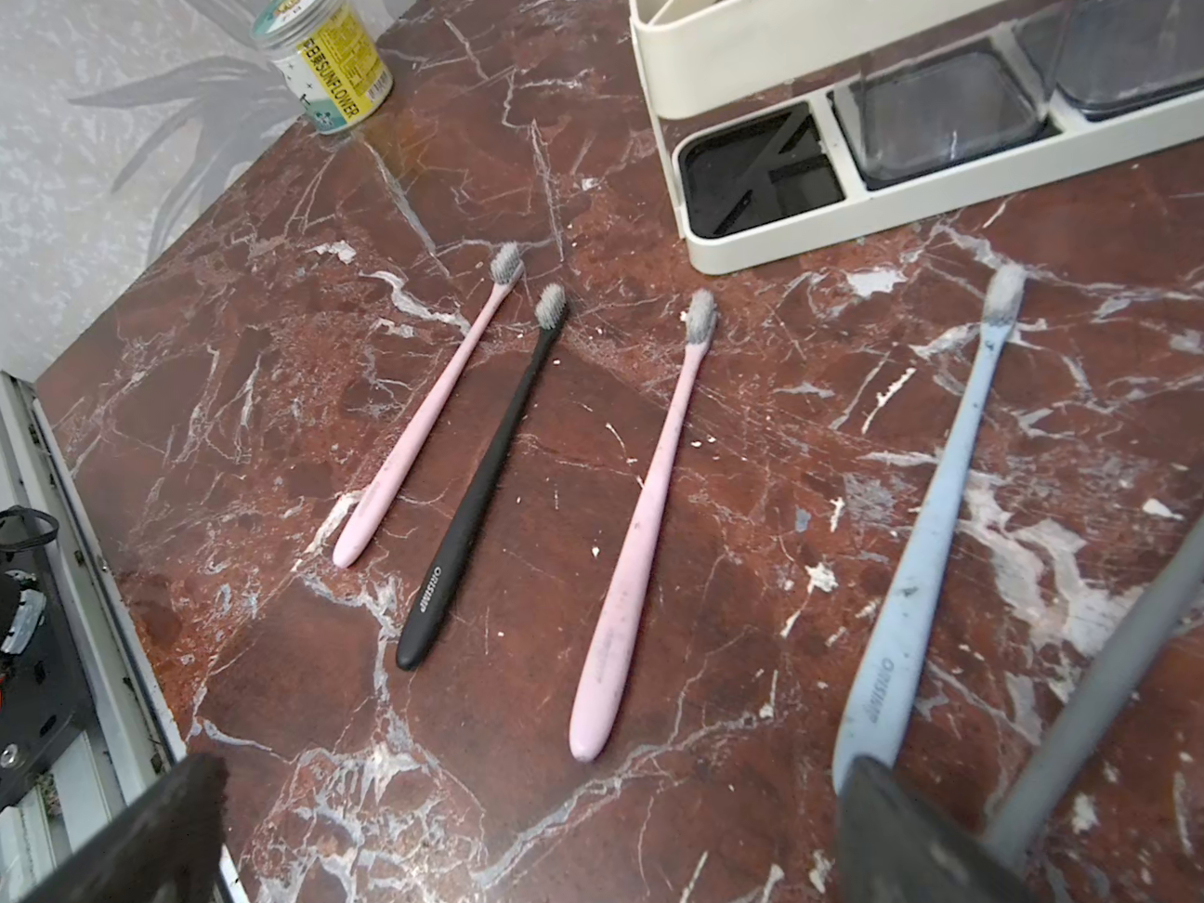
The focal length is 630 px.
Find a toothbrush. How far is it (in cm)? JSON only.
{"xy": [616, 630], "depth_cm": 22.6}
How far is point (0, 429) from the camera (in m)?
0.53
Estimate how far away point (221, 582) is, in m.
0.33
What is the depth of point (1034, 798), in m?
0.16
